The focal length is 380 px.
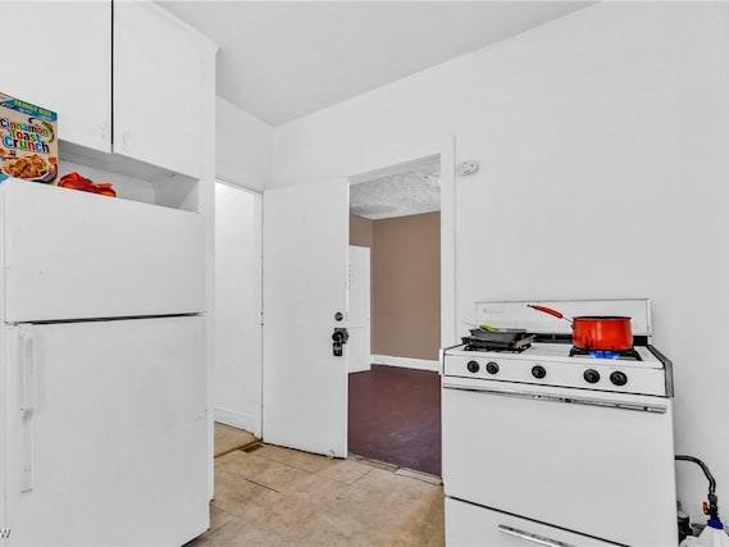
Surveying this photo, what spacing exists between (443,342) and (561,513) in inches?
45.0

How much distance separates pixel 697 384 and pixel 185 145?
9.25 feet

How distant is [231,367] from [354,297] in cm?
281

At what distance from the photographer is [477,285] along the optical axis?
2427mm

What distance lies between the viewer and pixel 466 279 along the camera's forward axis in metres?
2.47

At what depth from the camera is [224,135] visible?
9.67 ft

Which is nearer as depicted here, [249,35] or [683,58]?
[683,58]

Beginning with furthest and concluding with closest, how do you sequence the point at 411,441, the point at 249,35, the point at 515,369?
the point at 411,441
the point at 249,35
the point at 515,369

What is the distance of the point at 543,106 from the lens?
2.25 m

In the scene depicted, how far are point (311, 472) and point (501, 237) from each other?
2008mm

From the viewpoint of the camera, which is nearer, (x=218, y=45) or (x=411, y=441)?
(x=218, y=45)

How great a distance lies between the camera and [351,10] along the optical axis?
6.93 ft

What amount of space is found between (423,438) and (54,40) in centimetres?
346

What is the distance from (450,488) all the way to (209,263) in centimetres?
173

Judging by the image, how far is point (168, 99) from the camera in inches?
78.7

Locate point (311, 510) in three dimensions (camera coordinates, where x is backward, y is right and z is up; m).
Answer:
(-2.17, -0.30, -1.34)

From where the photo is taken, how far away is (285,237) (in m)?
3.17

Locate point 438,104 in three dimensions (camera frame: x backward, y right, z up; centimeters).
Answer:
(-263, 50, 114)

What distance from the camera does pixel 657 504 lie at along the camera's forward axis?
4.45 ft

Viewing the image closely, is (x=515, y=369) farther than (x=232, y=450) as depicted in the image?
No

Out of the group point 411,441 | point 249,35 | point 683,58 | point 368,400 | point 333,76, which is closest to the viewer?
point 683,58

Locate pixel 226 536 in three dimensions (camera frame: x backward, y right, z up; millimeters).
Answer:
(-1926, -707, -1335)

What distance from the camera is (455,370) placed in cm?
173
